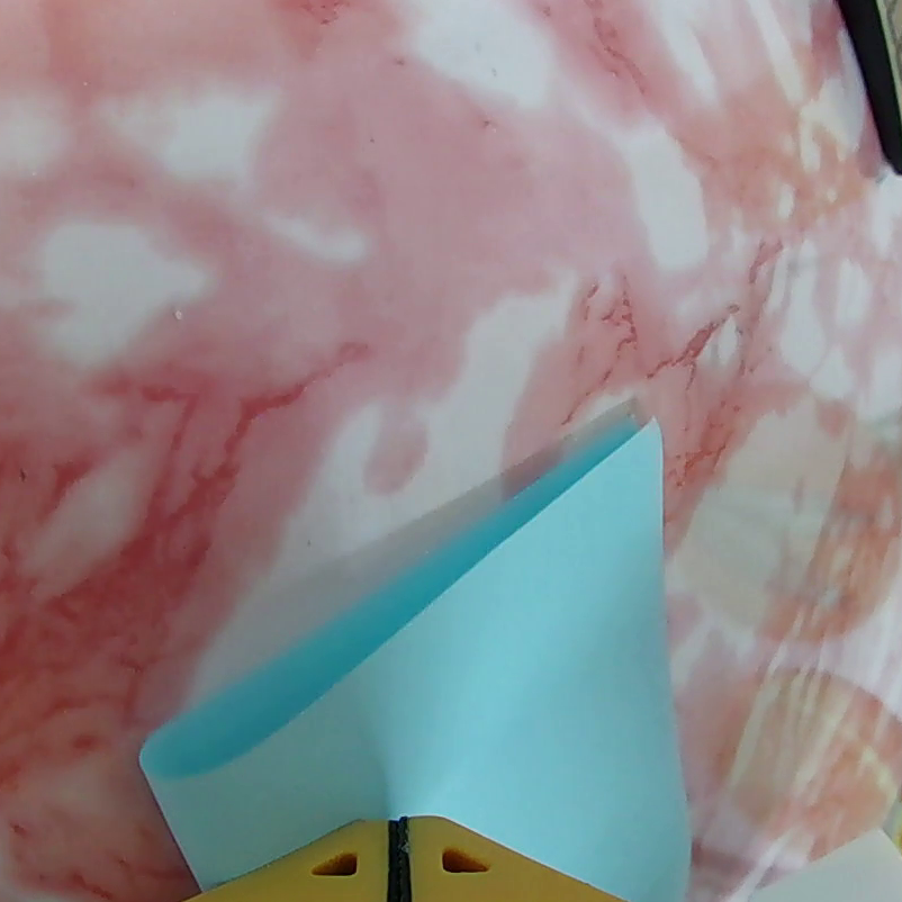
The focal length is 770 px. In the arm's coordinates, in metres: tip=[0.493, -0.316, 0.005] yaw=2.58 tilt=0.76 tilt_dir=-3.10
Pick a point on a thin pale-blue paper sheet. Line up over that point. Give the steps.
Thin pale-blue paper sheet: at (497, 689)
Where the gripper would land: (352, 822)
Gap right in the image ≈ 0.024 m
Gap up in the image ≈ 0.014 m
Image right, in the arm's axes = (cos(yaw), sin(yaw)) = (cos(2.58), sin(2.58)) = (-0.846, 0.533)
Image up, in the arm's axes = (-sin(yaw), cos(yaw)) = (-0.533, -0.846)
Move = gap right · image right + gap up · image up = 0.024 · (-0.846, 0.533) + 0.014 · (-0.533, -0.846) = (-0.028, 0.001) m
Target = tip + move = (0.493, -0.316) + (-0.028, 0.001) = (0.465, -0.315) m
Length of the move = √((-0.028)² + 0.001²) = 0.028 m
Lined up before moving (within 0.02 m)? 0.028 ≥ 0.02, so no
